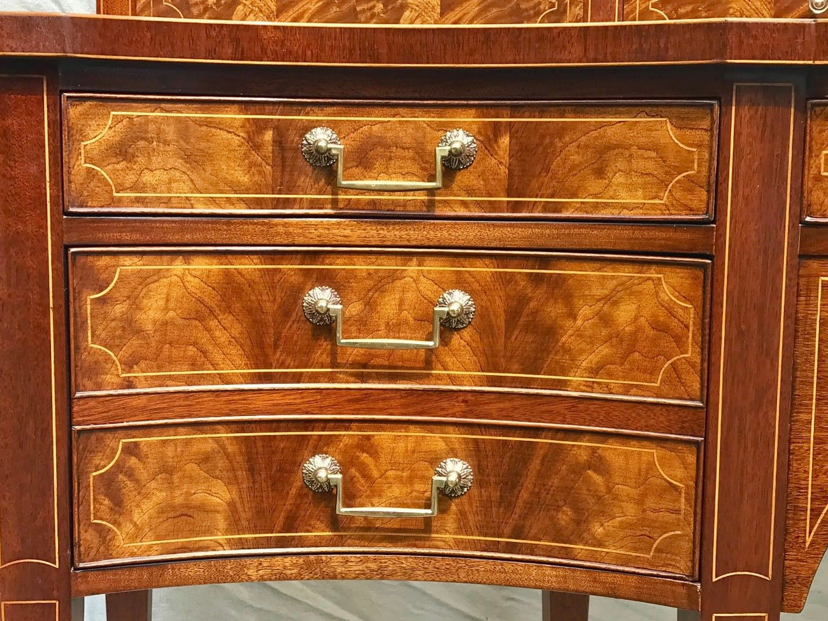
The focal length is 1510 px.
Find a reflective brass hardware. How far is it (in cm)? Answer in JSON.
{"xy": [444, 157], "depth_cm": 89.7}
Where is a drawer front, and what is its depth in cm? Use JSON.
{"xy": [386, 155], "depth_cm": 90.4}
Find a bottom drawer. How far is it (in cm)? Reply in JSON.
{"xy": [383, 471], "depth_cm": 93.2}
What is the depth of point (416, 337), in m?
0.92
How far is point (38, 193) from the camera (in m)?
0.88
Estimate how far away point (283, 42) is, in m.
0.87
